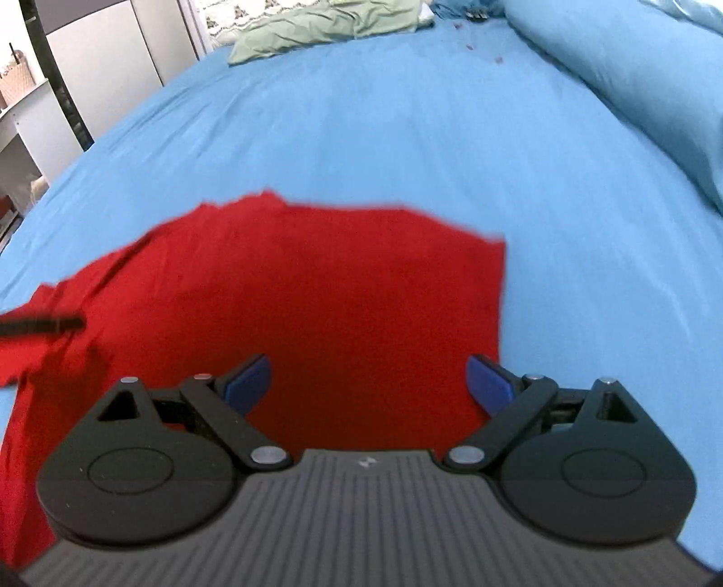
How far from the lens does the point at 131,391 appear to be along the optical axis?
7.3 cm

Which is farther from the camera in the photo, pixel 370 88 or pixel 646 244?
pixel 370 88

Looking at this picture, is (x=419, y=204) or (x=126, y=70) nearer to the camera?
(x=419, y=204)

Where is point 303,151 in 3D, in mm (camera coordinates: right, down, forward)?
(-70, -153, 356)

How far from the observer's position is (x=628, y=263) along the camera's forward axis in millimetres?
181

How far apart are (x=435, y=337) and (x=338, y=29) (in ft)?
3.288

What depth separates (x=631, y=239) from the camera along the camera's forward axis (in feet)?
0.632

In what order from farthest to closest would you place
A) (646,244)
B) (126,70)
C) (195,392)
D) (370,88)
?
(126,70), (370,88), (646,244), (195,392)

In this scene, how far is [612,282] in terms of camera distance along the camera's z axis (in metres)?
0.177

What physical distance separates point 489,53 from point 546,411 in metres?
0.734

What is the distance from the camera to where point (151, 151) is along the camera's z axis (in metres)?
0.499

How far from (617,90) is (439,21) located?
0.879 metres

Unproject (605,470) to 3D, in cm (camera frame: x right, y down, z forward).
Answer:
(4.6, 3.5, 4.5)

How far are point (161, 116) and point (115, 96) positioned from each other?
0.663 metres

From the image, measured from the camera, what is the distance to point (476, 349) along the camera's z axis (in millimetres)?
172

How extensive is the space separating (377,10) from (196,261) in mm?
954

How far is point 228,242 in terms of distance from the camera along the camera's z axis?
0.860 ft

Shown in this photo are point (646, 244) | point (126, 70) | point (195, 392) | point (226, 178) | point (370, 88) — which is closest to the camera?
point (195, 392)

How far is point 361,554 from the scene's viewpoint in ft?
0.118

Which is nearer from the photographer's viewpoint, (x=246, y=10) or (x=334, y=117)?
(x=334, y=117)

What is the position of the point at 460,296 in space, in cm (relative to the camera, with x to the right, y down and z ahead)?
(5.6, 0.6, 19.4)

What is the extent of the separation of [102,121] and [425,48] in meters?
1.207

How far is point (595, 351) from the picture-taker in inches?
6.05
